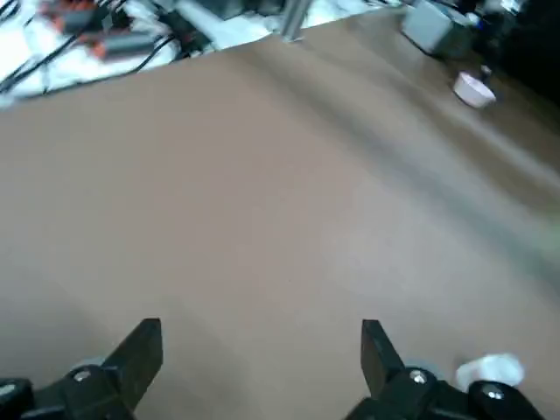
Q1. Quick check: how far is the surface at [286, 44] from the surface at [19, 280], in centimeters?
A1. approximately 65 cm

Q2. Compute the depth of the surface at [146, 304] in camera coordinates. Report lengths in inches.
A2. approximately 11 in

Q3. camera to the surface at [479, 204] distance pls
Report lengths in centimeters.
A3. approximately 68 cm

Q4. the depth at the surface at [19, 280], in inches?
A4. approximately 10 in

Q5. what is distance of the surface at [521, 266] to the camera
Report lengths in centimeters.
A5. approximately 60 cm

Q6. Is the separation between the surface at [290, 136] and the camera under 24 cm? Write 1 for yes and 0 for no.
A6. 0

